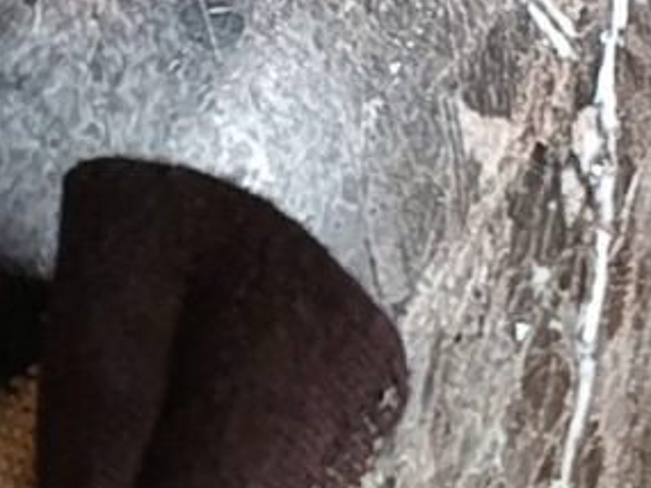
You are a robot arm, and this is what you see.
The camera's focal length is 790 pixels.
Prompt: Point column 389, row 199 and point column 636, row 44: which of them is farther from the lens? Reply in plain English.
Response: Comparing point column 636, row 44 and point column 389, row 199, the more distant object is point column 636, row 44.

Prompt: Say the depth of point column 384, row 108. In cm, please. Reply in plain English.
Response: The estimated depth of point column 384, row 108 from the camera is 13 centimeters.

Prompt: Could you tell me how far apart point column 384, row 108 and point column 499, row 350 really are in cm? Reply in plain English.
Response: The distance from point column 384, row 108 to point column 499, row 350 is 5 centimeters.

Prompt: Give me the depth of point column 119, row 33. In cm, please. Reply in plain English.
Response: The scene depth at point column 119, row 33 is 10 centimeters.

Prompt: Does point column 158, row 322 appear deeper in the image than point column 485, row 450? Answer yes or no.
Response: No.

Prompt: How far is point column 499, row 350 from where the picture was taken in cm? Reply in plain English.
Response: The distance from the camera to point column 499, row 350 is 14 centimeters.

